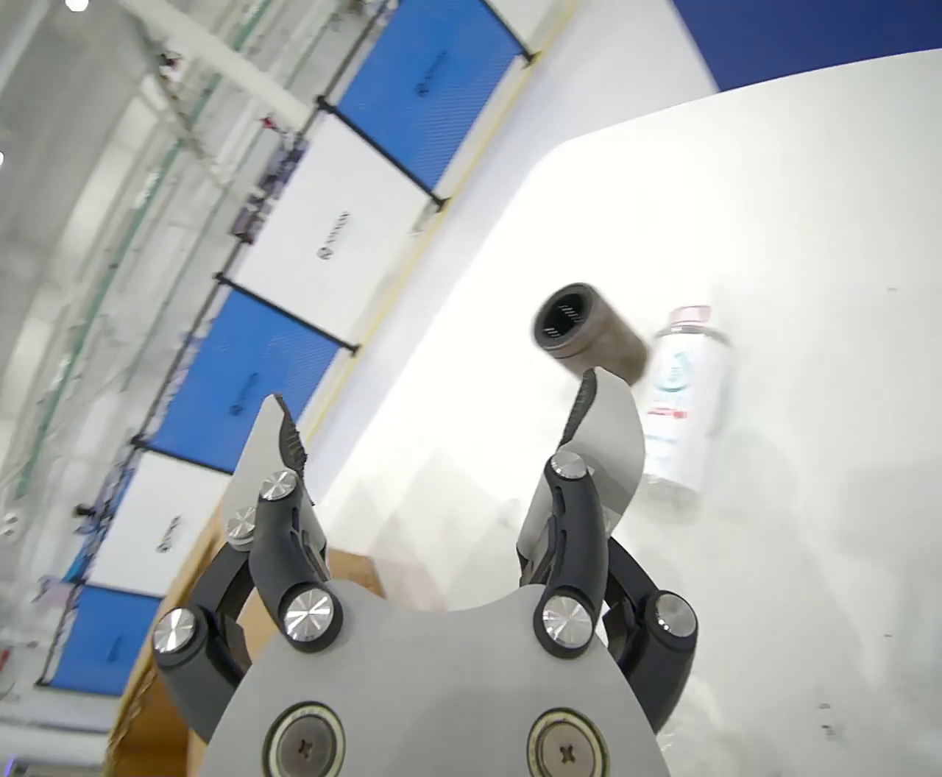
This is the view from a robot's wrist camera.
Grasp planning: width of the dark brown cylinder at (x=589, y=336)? 4.8 cm.
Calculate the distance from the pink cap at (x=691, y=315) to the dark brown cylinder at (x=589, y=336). 5.9 cm.
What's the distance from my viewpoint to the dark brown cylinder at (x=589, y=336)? 21.8 cm.
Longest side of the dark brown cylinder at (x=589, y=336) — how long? 8.6 cm.
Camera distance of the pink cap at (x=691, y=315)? 19.7 cm.
